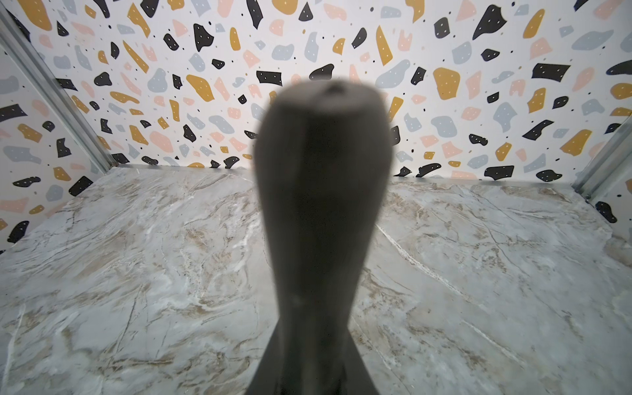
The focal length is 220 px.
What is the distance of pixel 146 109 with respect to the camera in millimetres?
534

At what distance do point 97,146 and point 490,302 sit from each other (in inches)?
36.64

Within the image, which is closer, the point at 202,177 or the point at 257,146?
the point at 257,146

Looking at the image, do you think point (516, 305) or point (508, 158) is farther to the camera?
point (508, 158)

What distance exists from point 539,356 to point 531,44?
43.1cm

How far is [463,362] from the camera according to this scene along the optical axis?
10.35 inches

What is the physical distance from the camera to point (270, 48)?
1.384 feet

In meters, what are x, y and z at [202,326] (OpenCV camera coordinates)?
(-0.152, 0.169, 0.309)

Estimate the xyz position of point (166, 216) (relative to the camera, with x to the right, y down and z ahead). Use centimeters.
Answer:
(-30.6, 4.0, 46.7)

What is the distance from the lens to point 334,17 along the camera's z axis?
1.247 feet

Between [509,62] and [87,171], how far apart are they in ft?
3.275

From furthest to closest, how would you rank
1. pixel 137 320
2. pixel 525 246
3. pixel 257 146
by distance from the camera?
pixel 525 246 → pixel 137 320 → pixel 257 146

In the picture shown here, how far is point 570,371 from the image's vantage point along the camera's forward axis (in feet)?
0.827

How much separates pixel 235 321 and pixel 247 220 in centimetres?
18.1

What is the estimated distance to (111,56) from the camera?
1.534 ft

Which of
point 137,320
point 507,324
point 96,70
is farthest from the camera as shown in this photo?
point 96,70

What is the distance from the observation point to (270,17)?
1.289 feet

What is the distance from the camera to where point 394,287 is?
0.333 meters

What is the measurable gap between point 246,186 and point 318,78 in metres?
0.273

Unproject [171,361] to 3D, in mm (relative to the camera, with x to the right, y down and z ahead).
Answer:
(-177, 196, 281)

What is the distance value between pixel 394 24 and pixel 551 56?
0.264 meters

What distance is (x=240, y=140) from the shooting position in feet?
1.822

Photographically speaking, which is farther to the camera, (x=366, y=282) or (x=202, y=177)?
(x=202, y=177)
